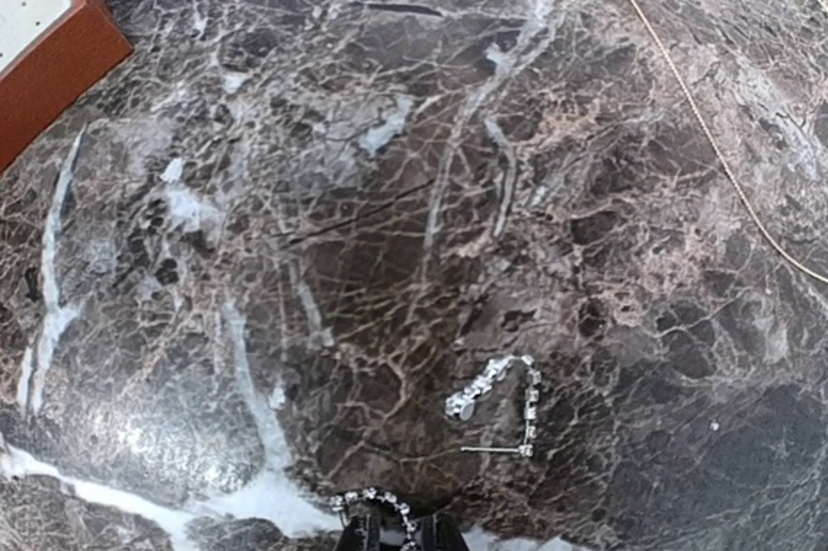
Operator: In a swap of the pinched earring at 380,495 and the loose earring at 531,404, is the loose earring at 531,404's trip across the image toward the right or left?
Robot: left
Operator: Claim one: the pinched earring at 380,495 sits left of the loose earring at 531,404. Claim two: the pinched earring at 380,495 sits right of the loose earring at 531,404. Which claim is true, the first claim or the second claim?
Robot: the first claim
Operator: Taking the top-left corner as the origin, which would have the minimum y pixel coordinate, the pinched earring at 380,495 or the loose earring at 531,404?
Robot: the loose earring
